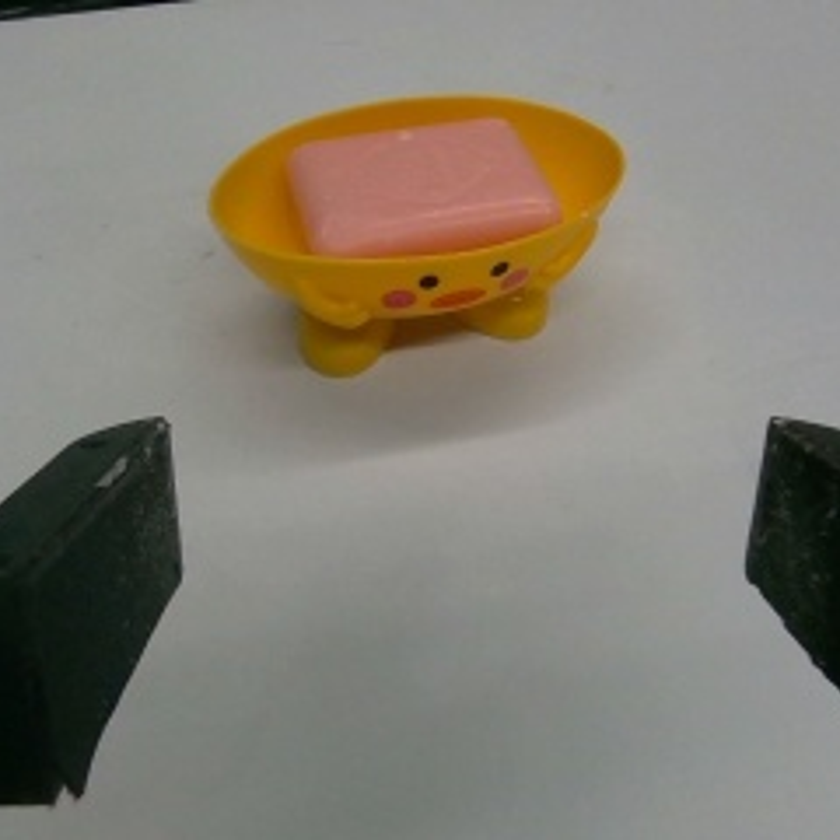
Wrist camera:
- the yellow toy actual length: 4.5 in
- depth of the yellow toy: 8.6 in
- sensor-to-pink soap distance: 8.8 in
